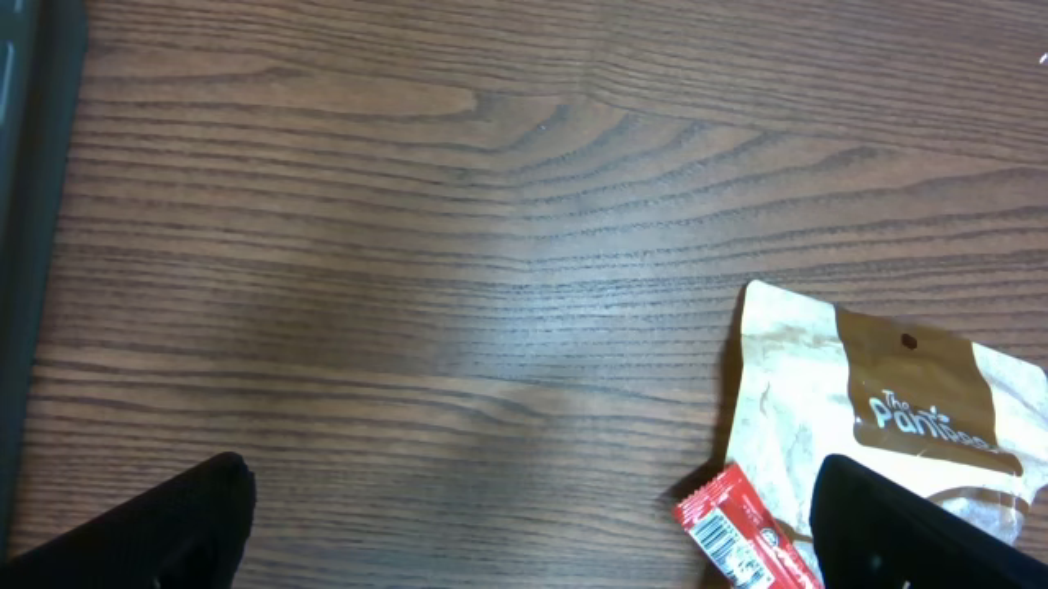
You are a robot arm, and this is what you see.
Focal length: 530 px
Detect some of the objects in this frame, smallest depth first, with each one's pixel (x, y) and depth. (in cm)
- red packet with barcode: [729, 521], 21.1 cm
- white and brown packet: [962, 426], 21.6 cm

